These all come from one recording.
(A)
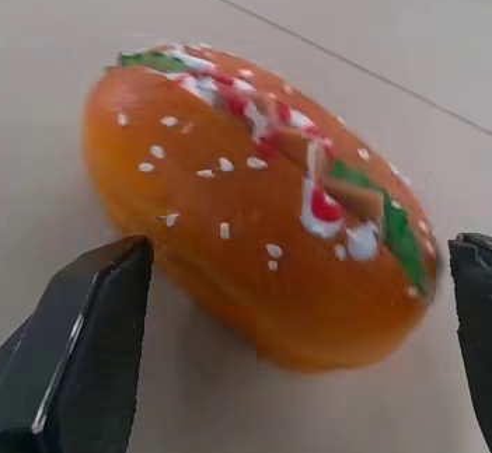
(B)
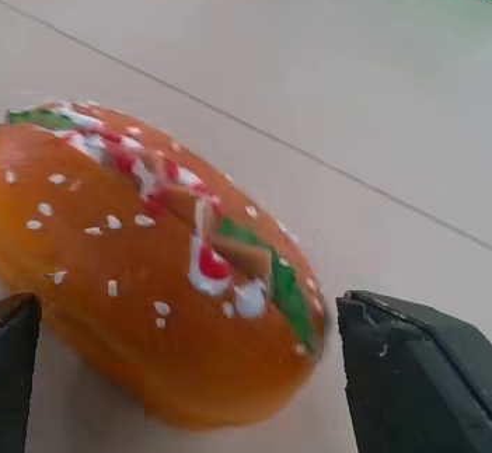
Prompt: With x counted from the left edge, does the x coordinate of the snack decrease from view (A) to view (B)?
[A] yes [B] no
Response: A

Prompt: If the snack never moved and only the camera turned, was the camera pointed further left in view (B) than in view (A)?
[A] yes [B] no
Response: B

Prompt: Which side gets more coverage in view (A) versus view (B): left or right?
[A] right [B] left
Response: B

